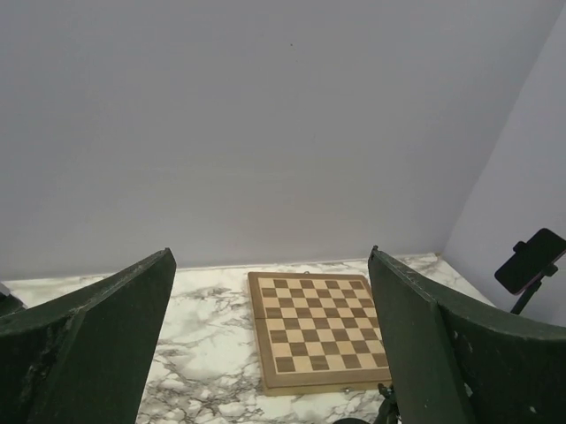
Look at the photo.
Of the spot at x=115, y=292 and the spot at x=345, y=358, the one farther from the camera is the spot at x=345, y=358.
The direct distance between the spot at x=209, y=328 and the spot at x=345, y=358 works out to 10.1 inches.
Relative to the camera, the spot at x=546, y=185 sits at a depth of 32.1 inches.
Measured from the camera, the spot at x=217, y=19 is 22.1 inches away.
The spot at x=517, y=53 is more remote from the camera than the spot at x=209, y=328 by 5.7 inches.
The estimated distance from the spot at x=115, y=292 to the spot at x=217, y=19 is 22.8 inches.
From the lens, the spot at x=258, y=62 is about 24.3 inches away.
